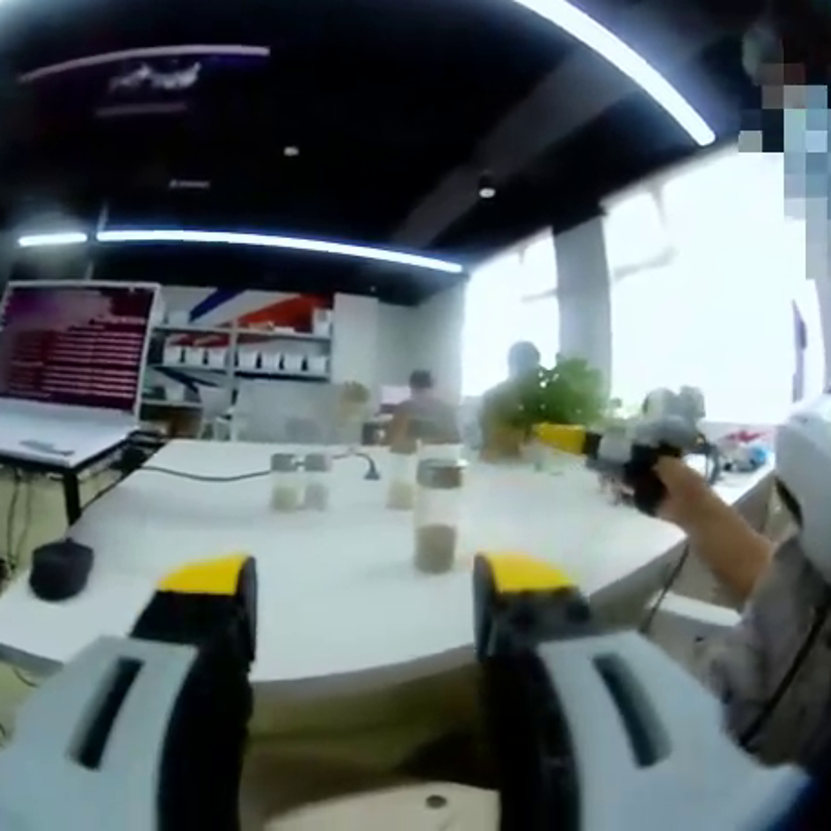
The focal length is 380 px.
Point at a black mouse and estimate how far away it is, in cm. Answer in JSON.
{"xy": [69, 557], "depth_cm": 25.1}
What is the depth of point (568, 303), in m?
2.99
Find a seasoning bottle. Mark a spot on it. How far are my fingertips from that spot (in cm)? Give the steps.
Where the fingertips would meet: at (359, 536), depth: about 12.4 cm
Seasoning bottle: at (439, 476), depth: about 39.0 cm
Forward = object depth - fingertip depth = 39.0 - 12.4 = 26.6 cm
Right of the fingertips: about 8.0 cm
Down from the fingertips: about 4.0 cm
Distance = sqrt(forward^2 + right^2 + down^2) = sqrt(26.6^2 + 8.0^2 + 4.0^2) = 28.1 cm
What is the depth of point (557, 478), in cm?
90.6
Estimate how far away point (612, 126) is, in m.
1.78
